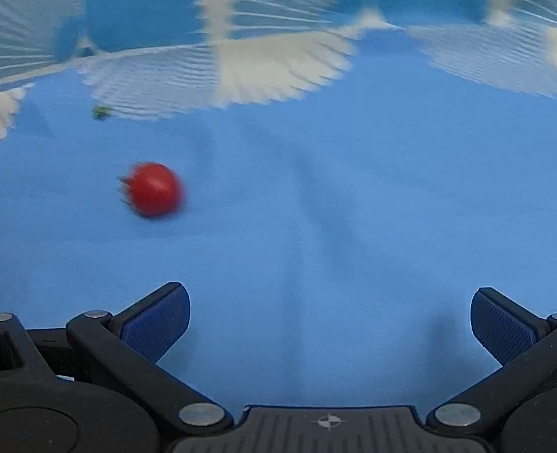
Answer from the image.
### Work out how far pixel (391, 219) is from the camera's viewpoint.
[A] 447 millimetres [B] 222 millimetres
B

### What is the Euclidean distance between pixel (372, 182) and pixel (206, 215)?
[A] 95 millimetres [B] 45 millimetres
A

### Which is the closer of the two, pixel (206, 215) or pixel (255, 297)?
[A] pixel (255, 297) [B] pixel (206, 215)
A

